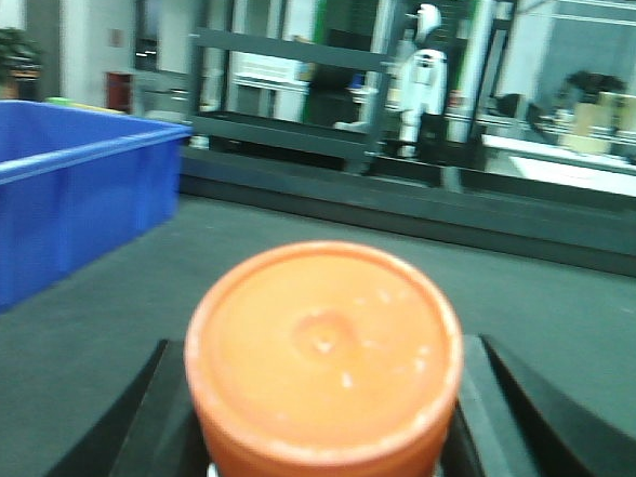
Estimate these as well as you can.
Give the depth of the spot at pixel 600,357 relative to the camera. Use millimetres.
=> 701 mm.
Estimate the distance that separates the spot at pixel 600,357 and the spot at pixel 190,111. Use millimetres.
=> 1506 mm.
how far away is the spot at pixel 147,348 from the camera in this shot
Use millimetres.
=> 587 mm.
If you measured straight from the spot at pixel 568,267 to the spot at pixel 82,407 with a ruler, what would you get? Use millimetres.
=> 868 mm.
If I drew a straight line from the spot at pixel 147,348 to the spot at pixel 276,226, how long would it be? Use millimetres.
=> 472 mm.
Along the viewing direction, how far away is the spot at pixel 276,226? Use millimetres.
=> 1025 mm.
Which is at less depth: the spot at pixel 568,267 or the spot at pixel 82,407?
=> The spot at pixel 82,407.
At what distance from the camera does the spot at pixel 473,210 appear? Use millimetres.
=> 1032 mm.
